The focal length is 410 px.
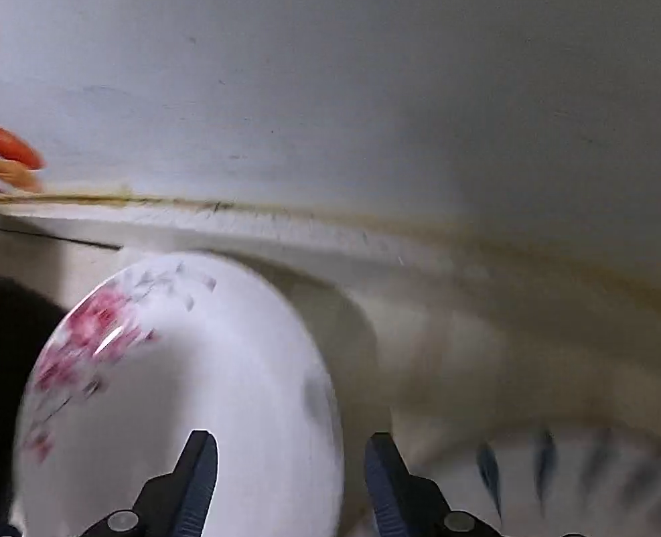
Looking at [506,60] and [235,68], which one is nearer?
[506,60]

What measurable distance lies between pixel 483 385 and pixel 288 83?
0.442 feet

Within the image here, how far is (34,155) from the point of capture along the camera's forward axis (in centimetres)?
19.2

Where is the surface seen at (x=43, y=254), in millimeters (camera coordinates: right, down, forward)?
(-256, -23, 308)

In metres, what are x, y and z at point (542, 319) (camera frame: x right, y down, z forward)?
(0.083, 0.016, 0.144)

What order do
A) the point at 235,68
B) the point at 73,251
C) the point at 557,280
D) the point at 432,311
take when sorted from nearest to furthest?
the point at 235,68 < the point at 557,280 < the point at 432,311 < the point at 73,251

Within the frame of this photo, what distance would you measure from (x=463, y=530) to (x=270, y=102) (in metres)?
0.119

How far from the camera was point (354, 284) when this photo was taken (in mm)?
183

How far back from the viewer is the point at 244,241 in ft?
0.619

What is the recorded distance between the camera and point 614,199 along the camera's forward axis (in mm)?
94

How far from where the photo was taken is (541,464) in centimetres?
12.5

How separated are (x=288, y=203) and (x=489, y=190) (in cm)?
8.2

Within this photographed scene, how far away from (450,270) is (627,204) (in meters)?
0.070

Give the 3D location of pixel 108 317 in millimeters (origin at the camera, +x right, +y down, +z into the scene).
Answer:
(-130, 25, 217)

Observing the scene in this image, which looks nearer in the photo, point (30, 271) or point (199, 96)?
point (199, 96)

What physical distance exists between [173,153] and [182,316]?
0.097 meters

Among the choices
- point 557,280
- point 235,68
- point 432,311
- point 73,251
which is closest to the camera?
point 235,68

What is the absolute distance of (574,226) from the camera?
0.112 meters

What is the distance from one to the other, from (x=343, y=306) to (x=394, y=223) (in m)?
0.055

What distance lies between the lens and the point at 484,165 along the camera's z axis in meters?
0.106

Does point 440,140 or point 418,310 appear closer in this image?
point 440,140

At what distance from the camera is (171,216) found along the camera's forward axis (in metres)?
0.203

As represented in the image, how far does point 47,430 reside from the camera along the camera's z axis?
0.658ft
